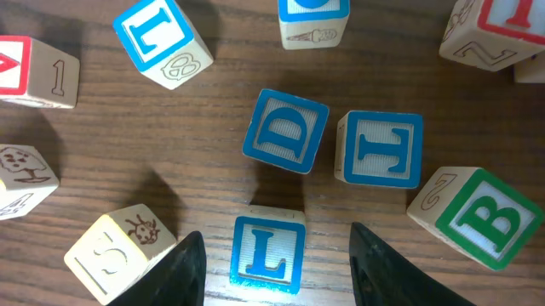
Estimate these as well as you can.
Query: If the camera were pointing due north, would the red-lettered cube at (38, 68) be east or west of the yellow-faced cube at (125, 242)?
(A) west
(B) east
Result: A
Query: If the camera image is displayed rotated a half-turn, which side, right or left, would the yellow-faced cube at (125, 242) be on relative to the red-lettered cube at (38, 68)?
(A) right
(B) left
Result: B
